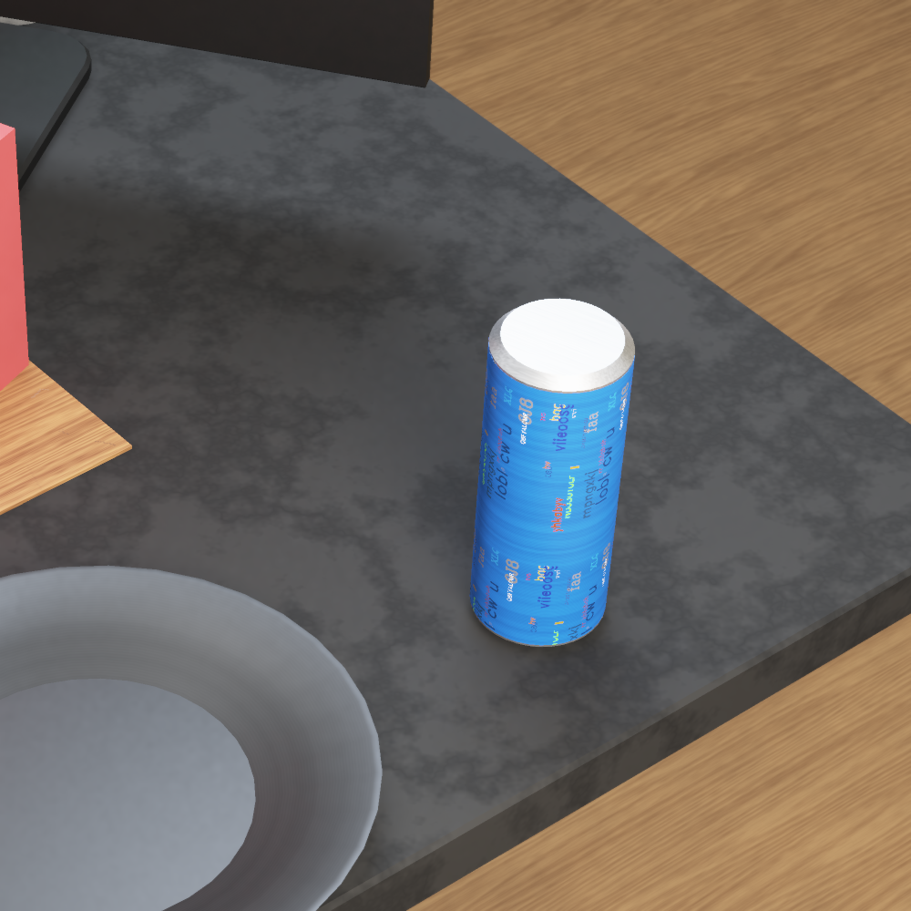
**Question:** What is the distance between the camera and the can near x=549, y=470? (in feet) Roughly is fine.
**Answer:** around 3ft

**Question:** what depth is the spot at pixel x=561, y=295 at
(in feet) Roughly is fine.
**Answer:** around 4ft

**Question:** How far away does the spot at pixel x=286, y=826 sit from the point where this was shot? (in feet) Roughly is fine.
**Answer:** around 3ft

